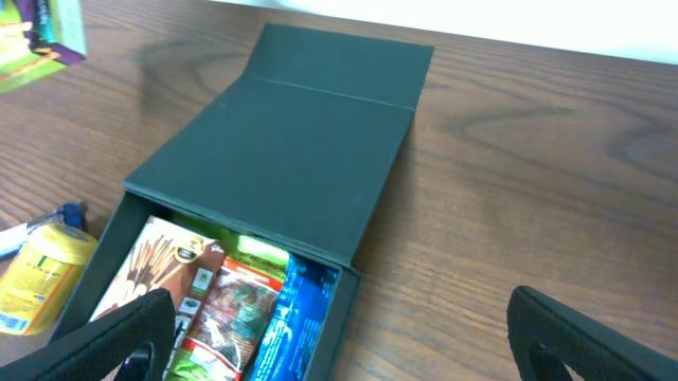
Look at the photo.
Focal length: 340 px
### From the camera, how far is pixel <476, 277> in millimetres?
282mm.

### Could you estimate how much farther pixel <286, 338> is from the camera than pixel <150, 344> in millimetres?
169mm farther.

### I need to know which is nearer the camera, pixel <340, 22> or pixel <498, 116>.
I'd say pixel <498, 116>.

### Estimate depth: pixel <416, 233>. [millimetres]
302mm or so.

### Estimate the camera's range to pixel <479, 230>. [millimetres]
Around 293mm.

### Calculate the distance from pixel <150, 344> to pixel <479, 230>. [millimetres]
About 266mm.

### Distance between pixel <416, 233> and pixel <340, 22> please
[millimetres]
255mm

